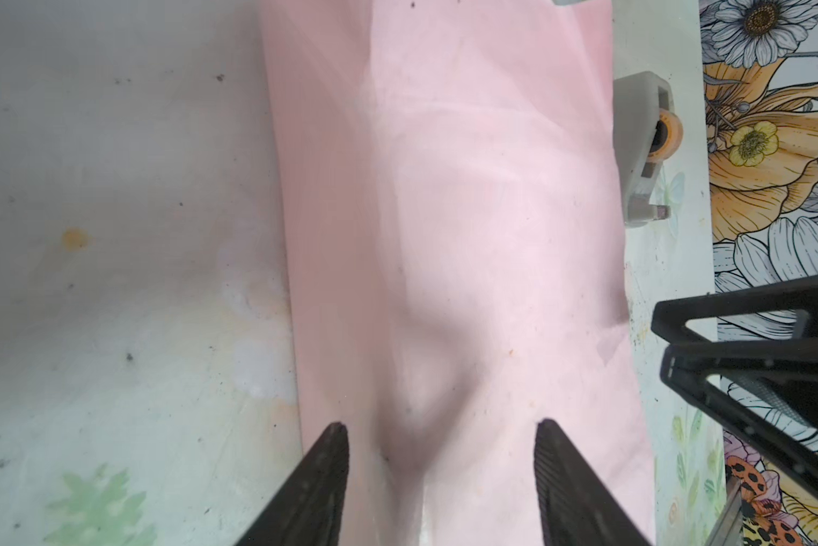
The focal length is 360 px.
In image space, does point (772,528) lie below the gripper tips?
yes
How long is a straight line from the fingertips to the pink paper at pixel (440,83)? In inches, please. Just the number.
3.5
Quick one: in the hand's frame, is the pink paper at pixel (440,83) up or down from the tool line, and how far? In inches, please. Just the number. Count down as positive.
-3.1
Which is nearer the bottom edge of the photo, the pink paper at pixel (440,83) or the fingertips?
the fingertips
